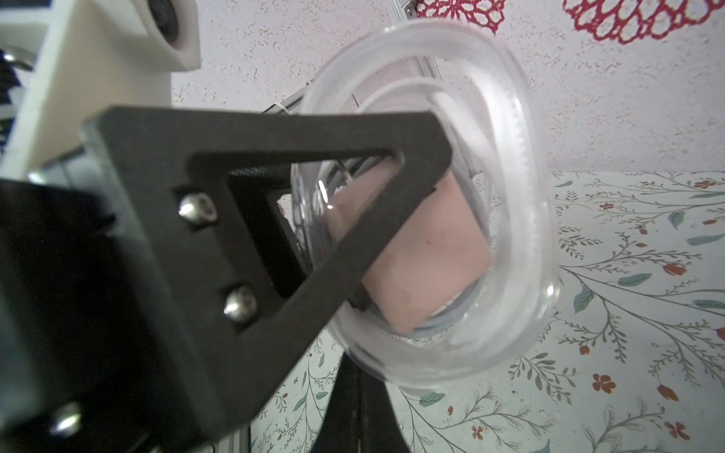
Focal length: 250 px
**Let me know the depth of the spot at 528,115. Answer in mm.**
Maybe 73 mm.

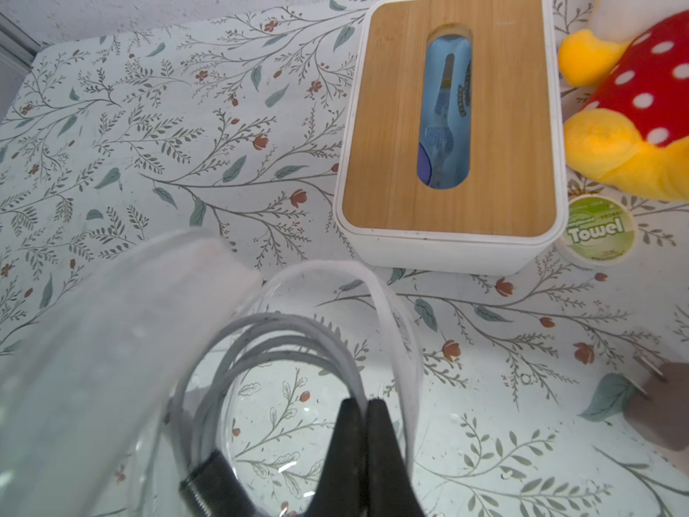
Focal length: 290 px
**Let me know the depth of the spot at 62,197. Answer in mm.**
Maybe 333 mm.

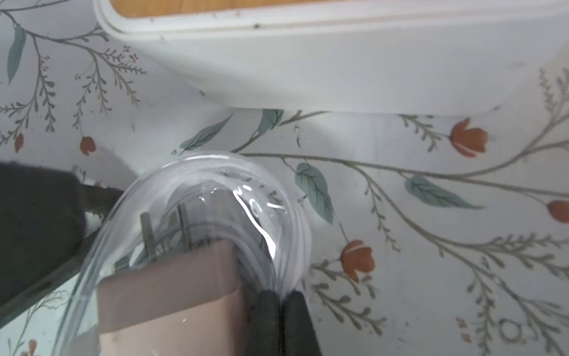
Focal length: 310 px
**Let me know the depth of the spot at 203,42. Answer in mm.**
Maybe 72 mm.

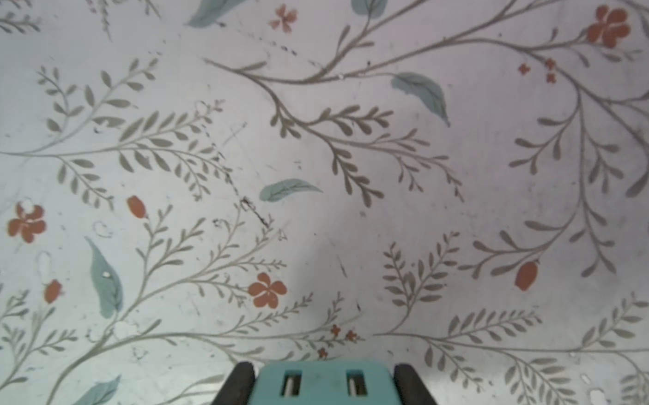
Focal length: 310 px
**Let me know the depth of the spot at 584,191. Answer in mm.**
Maybe 121 mm.

